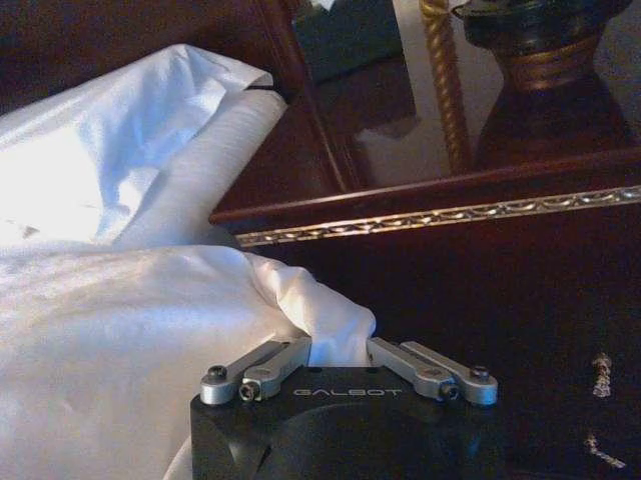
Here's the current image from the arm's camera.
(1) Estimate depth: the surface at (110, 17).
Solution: 74.7 cm
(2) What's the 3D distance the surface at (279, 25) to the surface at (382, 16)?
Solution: 21.2 cm
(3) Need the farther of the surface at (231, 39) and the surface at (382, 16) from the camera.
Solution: the surface at (231, 39)
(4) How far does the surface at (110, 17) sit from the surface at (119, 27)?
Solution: 2.1 cm
